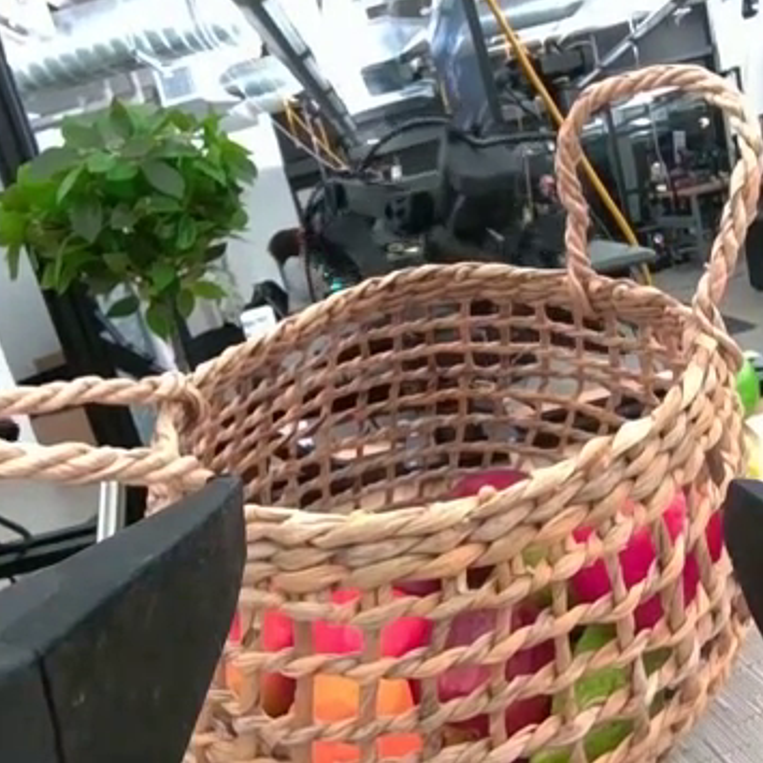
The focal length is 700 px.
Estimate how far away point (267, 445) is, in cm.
40.7
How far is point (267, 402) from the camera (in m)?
0.398
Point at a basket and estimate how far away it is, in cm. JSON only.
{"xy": [439, 648], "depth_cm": 20.6}
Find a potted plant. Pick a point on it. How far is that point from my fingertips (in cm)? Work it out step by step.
Where the fingertips would meet: pixel (501, 504), depth ≈ 10.9 cm
Potted plant: pixel (123, 207), depth ≈ 56.3 cm
Ahead = object depth - fingertip depth = 56.3 - 10.9 = 45.4 cm
Right of the fingertips ≈ -26.4 cm
Down from the fingertips ≈ -16.5 cm
Total distance = sqrt(ahead^2 + right^2 + down^2) = sqrt(45.4^2 + (-26.4)^2 + (-16.5)^2) = 55.0 cm
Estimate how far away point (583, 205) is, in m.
0.382
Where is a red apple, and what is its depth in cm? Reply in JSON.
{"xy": [529, 663], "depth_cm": 22.0}
